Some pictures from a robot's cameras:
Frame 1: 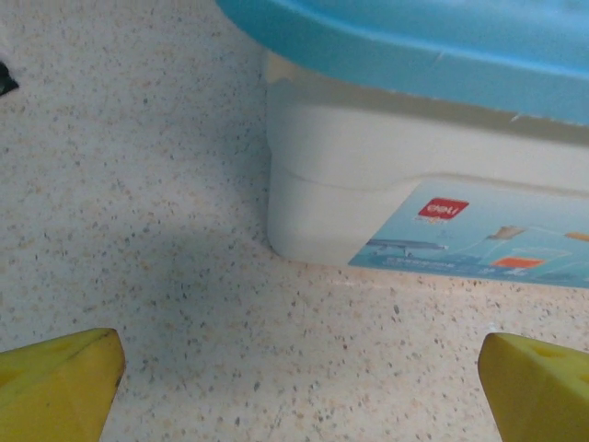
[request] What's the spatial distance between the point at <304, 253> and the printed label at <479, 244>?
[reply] 90 millimeters
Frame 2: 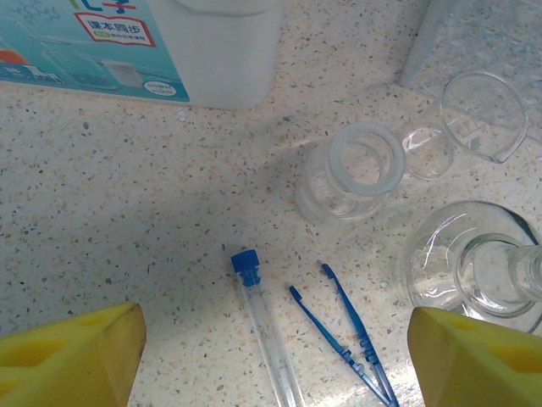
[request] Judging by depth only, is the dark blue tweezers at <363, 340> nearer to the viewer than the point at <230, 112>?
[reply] yes
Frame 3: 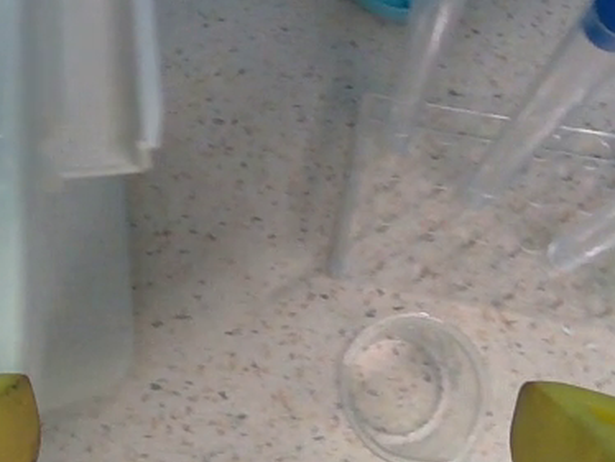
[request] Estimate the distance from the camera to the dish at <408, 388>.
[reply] 274 millimeters
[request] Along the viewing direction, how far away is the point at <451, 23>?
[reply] 188 millimeters
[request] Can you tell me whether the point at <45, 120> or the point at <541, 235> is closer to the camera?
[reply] the point at <45, 120>
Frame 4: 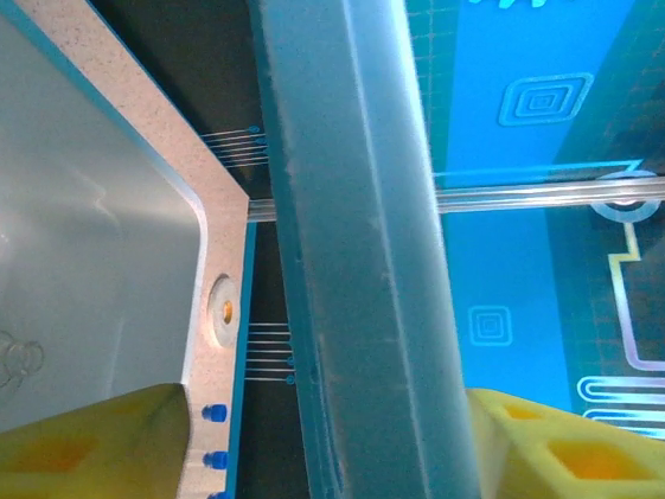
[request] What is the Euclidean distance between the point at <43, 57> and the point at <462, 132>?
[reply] 667 millimeters
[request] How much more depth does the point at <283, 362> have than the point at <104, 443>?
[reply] 861 millimeters
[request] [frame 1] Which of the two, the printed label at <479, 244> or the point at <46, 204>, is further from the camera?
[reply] the point at <46, 204>
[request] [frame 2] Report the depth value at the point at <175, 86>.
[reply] 191 millimeters
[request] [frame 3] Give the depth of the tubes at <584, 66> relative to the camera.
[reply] 155 millimeters
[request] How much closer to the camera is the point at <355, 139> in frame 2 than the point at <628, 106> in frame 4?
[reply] 547 millimeters
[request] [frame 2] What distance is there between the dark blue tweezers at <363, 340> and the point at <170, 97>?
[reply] 190 millimeters
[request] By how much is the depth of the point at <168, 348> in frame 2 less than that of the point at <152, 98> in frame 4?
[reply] 415 millimeters
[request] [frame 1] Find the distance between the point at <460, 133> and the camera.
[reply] 103 millimeters
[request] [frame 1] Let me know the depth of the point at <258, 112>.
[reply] 281 millimeters
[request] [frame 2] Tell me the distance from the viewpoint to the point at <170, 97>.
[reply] 208 millimeters
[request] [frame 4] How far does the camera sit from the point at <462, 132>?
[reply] 766 millimeters
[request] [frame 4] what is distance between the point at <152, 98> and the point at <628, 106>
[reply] 691 millimeters
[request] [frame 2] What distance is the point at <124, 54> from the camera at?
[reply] 162 millimeters
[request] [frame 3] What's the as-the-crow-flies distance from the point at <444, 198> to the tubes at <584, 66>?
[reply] 137 millimeters
